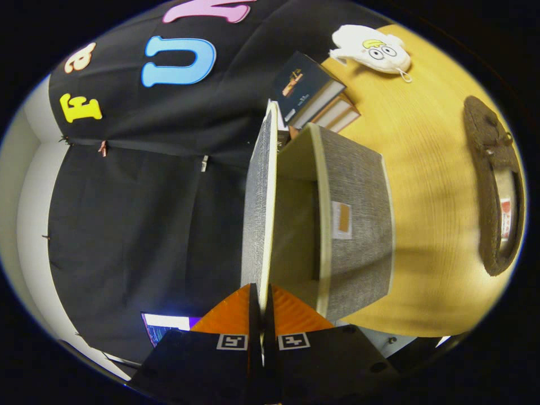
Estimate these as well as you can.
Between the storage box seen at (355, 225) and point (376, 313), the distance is 8.6 in.
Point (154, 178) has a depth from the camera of 37.4 in.
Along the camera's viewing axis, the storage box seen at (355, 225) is 7.4 in out.
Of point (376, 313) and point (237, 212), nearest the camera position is point (376, 313).
